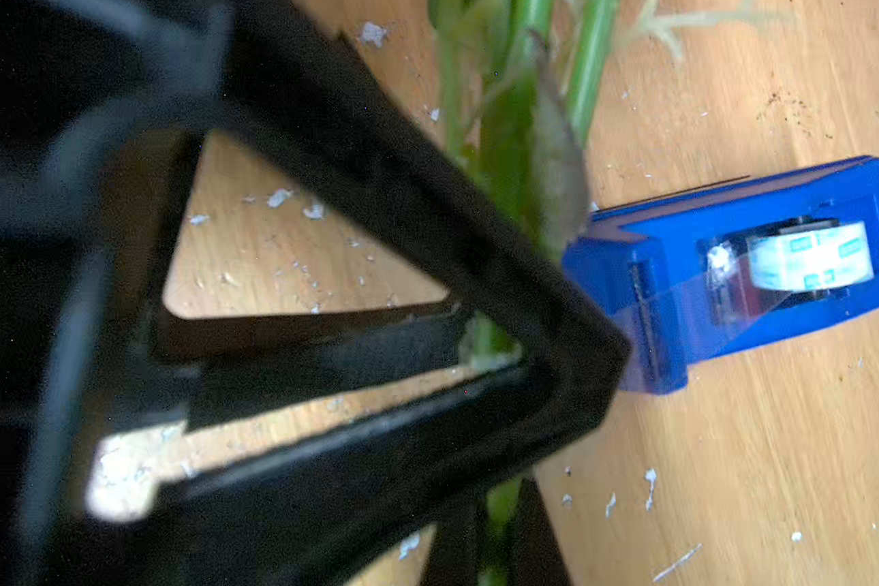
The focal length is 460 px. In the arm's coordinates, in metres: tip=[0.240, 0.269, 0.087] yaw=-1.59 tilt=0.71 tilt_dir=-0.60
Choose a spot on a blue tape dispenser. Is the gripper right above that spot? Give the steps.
Blue tape dispenser: at (717, 270)
Going straight down, the gripper lands at: (390, 400)
Error right in the image ≈ 0.100 m
Error up in the image ≈ 0.044 m
Image right, in the arm's axes = (cos(yaw), sin(yaw)) = (cos(-1.59), sin(-1.59)) = (-0.019, -1.000)
Image up, in the arm's axes = (-sin(yaw), cos(yaw)) = (1.000, -0.019)
Move = error right * image right + error up * image up = 0.100 * (-0.019, -1.000) + 0.044 * (1.000, -0.019) = (0.042, -0.101) m
Target = tip + move = (0.240, 0.269) + (0.042, -0.101) = (0.282, 0.168) m
Length of the move = sqrt(0.042^2 + (-0.101)^2) = 0.109 m
Lined up (within 0.02 m)? 0.109 >= 0.02, so no
